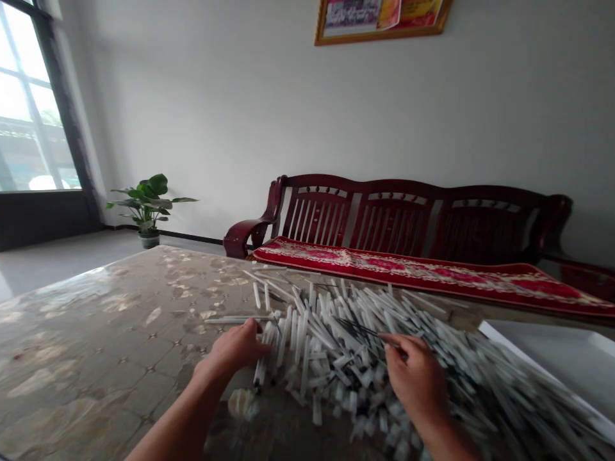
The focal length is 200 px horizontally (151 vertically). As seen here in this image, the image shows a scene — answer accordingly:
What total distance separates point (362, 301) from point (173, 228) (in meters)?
1.870

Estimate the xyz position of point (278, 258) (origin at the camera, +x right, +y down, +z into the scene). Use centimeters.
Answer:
(-15.6, 19.2, 104.2)

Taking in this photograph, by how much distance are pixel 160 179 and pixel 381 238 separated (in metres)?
1.778

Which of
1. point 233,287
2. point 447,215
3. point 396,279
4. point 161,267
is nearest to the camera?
point 233,287

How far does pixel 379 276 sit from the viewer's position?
3.246 feet

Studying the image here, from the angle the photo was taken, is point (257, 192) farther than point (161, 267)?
Yes

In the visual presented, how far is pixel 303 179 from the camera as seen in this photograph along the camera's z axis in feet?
4.653

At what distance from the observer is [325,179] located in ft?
4.606

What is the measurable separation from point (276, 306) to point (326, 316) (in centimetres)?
12.9

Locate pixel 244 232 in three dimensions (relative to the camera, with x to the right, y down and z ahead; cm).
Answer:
(-33.5, 1.6, 103.7)

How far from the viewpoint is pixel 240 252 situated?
1.022 m

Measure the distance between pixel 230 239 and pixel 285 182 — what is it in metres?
0.716

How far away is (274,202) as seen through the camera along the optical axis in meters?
1.490

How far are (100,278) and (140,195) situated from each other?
4.277 feet

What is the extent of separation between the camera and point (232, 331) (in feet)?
1.106

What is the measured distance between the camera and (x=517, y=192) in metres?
1.322

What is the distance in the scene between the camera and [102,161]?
176.4 centimetres

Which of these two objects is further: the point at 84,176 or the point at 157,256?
the point at 84,176

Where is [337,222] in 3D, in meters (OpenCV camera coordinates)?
(0.206, -0.079, 1.478)

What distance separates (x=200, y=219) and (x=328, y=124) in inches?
64.89

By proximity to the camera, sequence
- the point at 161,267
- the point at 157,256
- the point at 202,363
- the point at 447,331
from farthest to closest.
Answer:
the point at 157,256 > the point at 161,267 > the point at 447,331 > the point at 202,363

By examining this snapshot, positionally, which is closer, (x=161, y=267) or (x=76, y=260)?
(x=161, y=267)

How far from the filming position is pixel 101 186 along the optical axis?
6.192 feet
